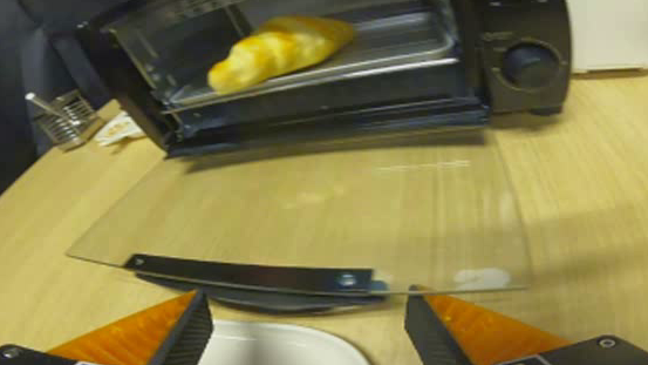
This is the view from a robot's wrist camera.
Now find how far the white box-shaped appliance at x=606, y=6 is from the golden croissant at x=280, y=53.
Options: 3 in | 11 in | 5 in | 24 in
11 in
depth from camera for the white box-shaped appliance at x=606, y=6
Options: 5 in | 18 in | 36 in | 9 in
9 in
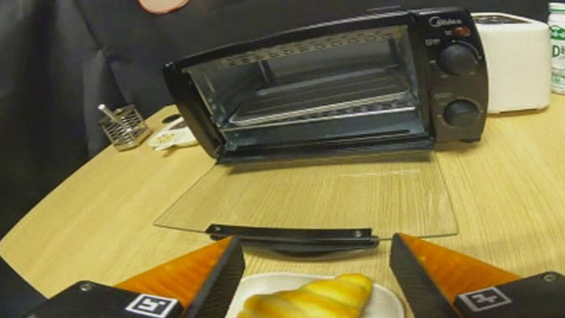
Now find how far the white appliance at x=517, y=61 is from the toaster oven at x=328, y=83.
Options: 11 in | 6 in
11 in
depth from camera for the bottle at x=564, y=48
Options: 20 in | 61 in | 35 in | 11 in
11 in
